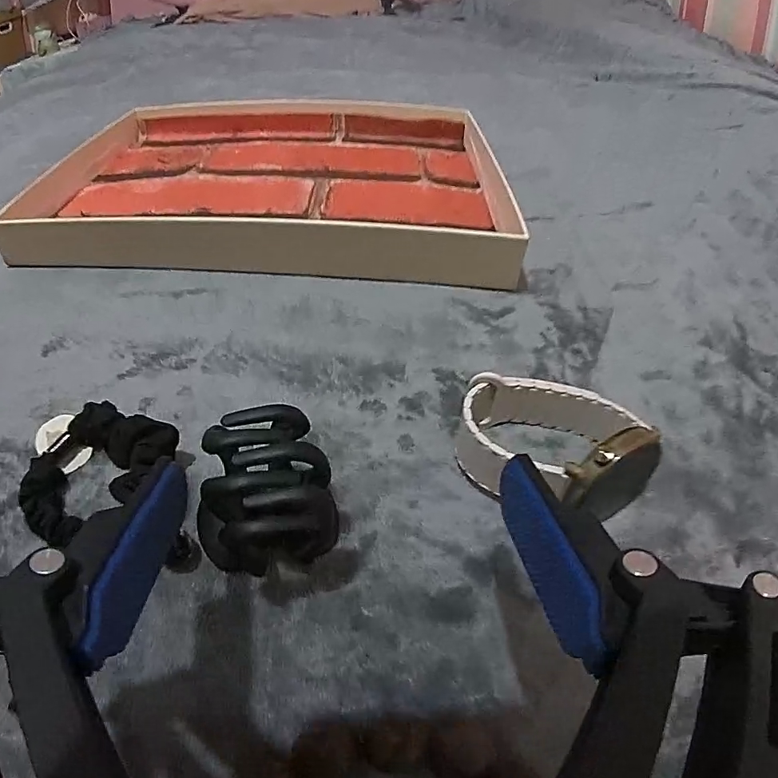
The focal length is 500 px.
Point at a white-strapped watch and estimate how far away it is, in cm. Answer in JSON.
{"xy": [620, 463], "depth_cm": 14.0}
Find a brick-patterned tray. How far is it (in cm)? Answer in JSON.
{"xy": [349, 189], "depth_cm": 34.7}
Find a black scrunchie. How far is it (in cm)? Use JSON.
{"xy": [136, 442], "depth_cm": 15.5}
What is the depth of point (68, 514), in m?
0.152
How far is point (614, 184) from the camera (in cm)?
37.2
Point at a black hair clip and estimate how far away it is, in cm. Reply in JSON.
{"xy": [269, 503], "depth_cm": 12.2}
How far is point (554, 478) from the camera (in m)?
0.148
